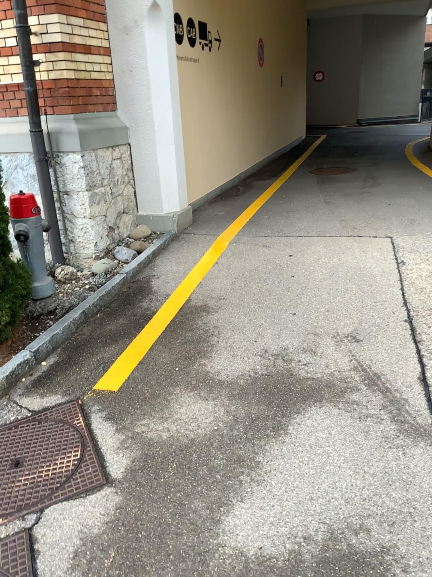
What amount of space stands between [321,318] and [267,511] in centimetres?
164

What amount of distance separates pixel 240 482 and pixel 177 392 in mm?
742

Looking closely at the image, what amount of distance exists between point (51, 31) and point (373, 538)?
168 inches

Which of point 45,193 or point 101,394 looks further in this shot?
point 45,193

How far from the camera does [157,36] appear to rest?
4.56 metres

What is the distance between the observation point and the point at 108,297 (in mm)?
3791

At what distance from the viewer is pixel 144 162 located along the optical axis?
4.97 meters

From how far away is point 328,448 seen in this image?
6.97 ft

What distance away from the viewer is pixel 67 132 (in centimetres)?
423

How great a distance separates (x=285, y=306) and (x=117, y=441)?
64.6 inches

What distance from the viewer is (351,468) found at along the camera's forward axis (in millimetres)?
2008

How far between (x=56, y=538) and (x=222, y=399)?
3.37ft

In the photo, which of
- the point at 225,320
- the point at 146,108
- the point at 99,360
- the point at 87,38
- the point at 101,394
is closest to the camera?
the point at 101,394

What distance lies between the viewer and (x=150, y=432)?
7.64ft

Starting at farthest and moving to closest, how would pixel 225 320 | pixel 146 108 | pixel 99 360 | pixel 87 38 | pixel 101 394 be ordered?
pixel 146 108, pixel 87 38, pixel 225 320, pixel 99 360, pixel 101 394

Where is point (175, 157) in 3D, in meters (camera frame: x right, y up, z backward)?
(-0.41, 1.29, -4.98)

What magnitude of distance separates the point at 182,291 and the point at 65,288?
0.98 meters

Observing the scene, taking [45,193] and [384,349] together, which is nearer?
[384,349]

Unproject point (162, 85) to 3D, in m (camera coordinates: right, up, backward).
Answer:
(-0.52, 1.93, -4.70)

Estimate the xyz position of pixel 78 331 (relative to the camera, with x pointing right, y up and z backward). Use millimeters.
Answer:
(-953, -343, -3340)

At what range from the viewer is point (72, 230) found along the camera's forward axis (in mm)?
4426

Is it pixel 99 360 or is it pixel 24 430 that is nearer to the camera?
pixel 24 430

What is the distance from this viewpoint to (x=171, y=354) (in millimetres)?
3002
